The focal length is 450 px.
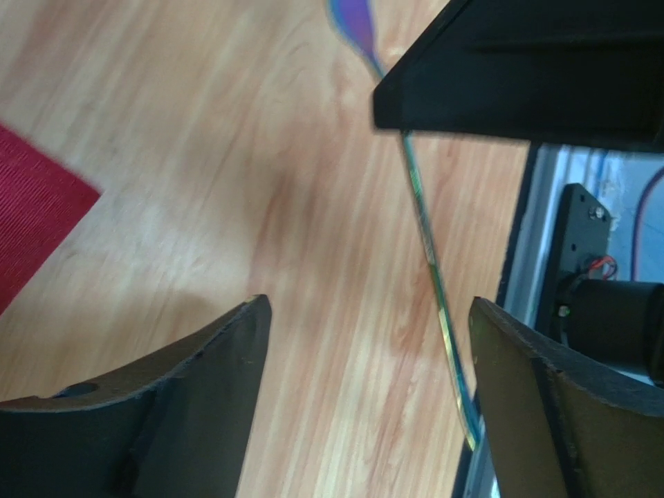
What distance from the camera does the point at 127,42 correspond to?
161mm

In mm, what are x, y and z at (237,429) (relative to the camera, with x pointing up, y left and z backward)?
(-48, 25, -120)

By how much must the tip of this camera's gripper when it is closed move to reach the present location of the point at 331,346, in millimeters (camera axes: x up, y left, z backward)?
(-25, 12, -62)

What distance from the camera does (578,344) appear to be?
29.0 centimetres

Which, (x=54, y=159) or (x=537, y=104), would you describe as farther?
(x=54, y=159)

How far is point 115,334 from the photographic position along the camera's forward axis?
0.524 ft

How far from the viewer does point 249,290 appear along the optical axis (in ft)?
0.614

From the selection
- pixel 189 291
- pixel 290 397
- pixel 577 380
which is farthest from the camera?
pixel 290 397

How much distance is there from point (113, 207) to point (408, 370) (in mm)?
161

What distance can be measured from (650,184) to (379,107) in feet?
1.136

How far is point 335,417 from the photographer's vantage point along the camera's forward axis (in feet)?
0.694

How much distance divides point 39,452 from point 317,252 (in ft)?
0.515

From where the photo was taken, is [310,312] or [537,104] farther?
[310,312]

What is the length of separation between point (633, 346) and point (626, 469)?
255mm

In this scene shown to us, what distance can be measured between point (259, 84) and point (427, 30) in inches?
3.56

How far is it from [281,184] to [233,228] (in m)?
0.029

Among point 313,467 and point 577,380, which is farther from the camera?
point 313,467

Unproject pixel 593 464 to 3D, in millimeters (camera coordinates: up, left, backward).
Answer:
(-33, -40, -65)

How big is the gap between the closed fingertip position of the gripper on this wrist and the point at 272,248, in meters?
0.061

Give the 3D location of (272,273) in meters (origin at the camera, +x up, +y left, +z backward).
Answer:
(-0.010, 0.025, -0.193)

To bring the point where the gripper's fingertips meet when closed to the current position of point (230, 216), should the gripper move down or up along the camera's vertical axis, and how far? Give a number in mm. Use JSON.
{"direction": "up", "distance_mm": 33}

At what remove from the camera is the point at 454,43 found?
11.5cm

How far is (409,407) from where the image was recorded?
0.785 feet

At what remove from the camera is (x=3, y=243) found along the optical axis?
0.409ft

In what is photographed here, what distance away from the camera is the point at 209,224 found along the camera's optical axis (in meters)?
0.178

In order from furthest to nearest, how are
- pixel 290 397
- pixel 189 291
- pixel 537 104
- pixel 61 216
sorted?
pixel 290 397 > pixel 189 291 > pixel 61 216 > pixel 537 104

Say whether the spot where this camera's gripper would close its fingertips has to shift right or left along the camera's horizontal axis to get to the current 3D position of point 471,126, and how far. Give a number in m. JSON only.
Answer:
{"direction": "right", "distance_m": 0.026}
